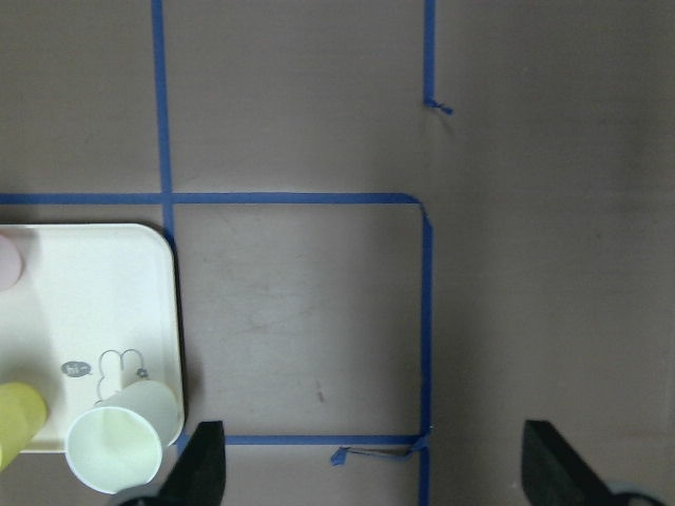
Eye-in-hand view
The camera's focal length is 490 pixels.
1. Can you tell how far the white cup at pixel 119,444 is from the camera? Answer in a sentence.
The camera is 45.1 cm from the white cup at pixel 119,444.
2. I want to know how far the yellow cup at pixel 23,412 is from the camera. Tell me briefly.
Around 43.8 cm.
